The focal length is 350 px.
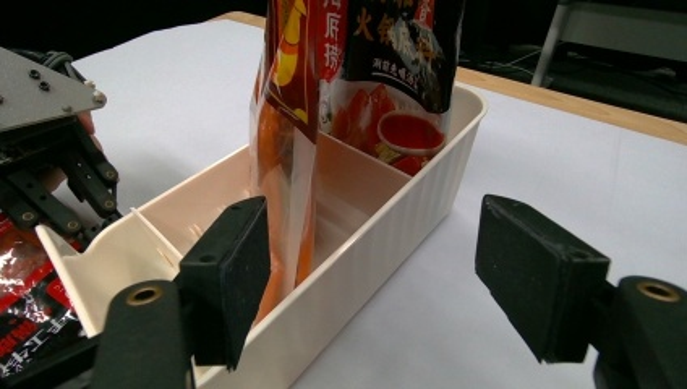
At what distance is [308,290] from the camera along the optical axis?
0.14m

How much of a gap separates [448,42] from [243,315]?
0.480 ft

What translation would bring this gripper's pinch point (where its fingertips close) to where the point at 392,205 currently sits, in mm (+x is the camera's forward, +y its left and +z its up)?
(51, -14, 2)

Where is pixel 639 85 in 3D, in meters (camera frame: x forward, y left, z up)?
(1.628, -1.379, 0.509)

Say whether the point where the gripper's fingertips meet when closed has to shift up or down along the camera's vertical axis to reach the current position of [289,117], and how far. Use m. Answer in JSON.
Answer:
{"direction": "up", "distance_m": 0.027}

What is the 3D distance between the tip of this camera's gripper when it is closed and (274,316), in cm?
5.3

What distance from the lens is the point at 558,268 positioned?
0.221 ft

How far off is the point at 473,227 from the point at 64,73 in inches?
11.37

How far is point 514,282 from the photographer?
0.273 feet

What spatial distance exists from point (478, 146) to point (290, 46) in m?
0.29

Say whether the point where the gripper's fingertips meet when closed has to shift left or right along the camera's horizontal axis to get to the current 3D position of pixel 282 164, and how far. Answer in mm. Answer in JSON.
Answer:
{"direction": "left", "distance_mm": 27}

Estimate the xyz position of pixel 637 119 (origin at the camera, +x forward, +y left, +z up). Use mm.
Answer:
(381, -321, 82)

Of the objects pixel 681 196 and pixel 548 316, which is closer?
pixel 548 316

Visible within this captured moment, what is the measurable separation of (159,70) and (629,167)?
0.57 metres

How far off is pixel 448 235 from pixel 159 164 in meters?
0.28

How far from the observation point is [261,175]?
12.3 centimetres

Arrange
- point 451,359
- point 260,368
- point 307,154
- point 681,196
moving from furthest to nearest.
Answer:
point 681,196
point 451,359
point 260,368
point 307,154

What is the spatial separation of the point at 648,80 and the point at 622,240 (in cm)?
195.9

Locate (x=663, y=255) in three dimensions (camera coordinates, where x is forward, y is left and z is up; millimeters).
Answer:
(241, -221, -42)

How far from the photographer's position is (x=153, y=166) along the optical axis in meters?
0.34

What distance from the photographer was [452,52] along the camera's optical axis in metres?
0.17

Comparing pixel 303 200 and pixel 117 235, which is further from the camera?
pixel 117 235

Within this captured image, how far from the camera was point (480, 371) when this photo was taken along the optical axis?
19.4 cm

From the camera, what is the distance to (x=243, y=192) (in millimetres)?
276

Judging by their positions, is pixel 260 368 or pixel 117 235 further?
pixel 117 235

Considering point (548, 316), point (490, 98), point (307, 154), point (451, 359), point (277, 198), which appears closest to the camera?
point (548, 316)

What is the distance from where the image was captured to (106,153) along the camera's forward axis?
363 millimetres
